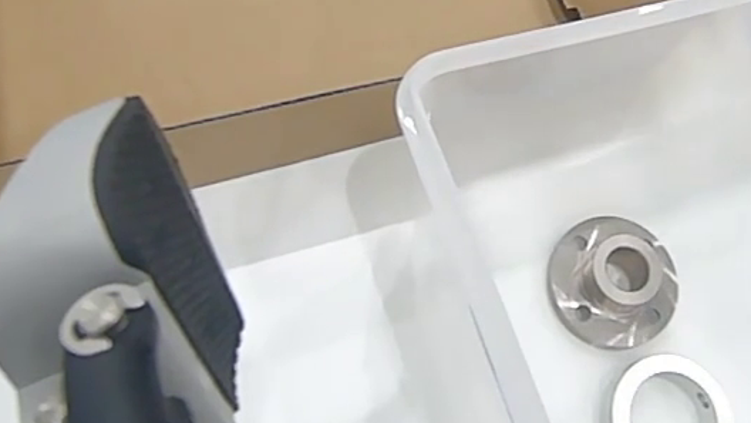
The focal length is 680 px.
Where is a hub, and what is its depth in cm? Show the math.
Location: (609, 278)
Opposite edges: (563, 235), (660, 332)
Size in the image = √((660 - 563)² + (332 - 235)²) = 137 px
True size ≈ 5.7 cm
Depth = focal length · true size / size in the image = 680 · 5.7 / 137 = 28.3 cm
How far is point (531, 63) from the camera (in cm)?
24.9
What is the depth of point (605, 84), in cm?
28.7
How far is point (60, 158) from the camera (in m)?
0.09
